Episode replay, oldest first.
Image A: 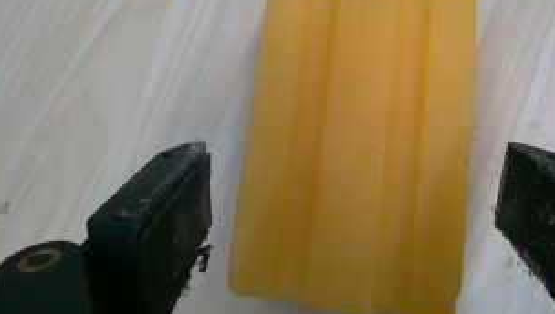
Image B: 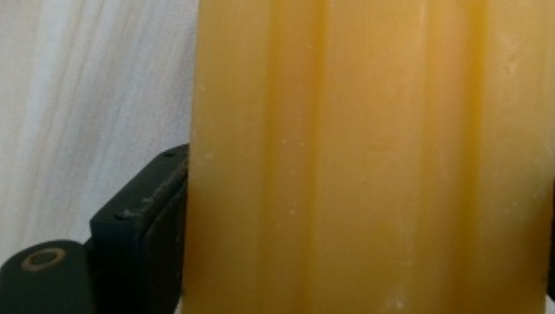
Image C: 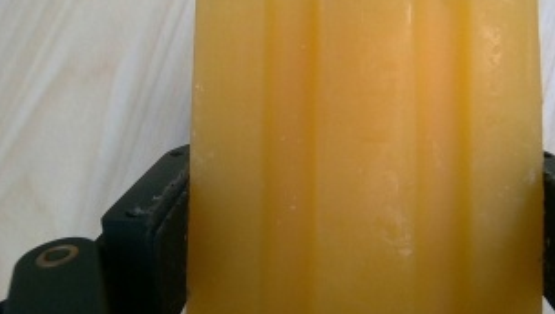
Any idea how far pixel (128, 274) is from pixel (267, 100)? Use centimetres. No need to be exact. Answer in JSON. {"value_cm": 4}
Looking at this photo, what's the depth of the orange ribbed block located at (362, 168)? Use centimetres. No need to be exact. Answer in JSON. {"value_cm": 7}
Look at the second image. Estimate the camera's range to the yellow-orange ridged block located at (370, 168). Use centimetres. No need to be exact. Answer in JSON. {"value_cm": 7}
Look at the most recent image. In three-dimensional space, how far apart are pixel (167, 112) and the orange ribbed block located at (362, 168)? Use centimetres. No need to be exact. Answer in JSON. {"value_cm": 10}
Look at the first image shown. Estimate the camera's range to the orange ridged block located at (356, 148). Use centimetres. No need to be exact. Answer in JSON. {"value_cm": 12}
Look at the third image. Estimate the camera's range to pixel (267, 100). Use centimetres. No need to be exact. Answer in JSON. {"value_cm": 7}
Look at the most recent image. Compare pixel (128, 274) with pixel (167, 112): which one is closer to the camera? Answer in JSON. {"value": "pixel (128, 274)"}
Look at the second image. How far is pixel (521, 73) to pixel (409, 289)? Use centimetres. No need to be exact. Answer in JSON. {"value_cm": 4}
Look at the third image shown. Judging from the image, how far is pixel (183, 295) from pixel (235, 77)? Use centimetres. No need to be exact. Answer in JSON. {"value_cm": 4}
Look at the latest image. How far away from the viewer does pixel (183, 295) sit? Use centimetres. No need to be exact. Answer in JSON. {"value_cm": 8}
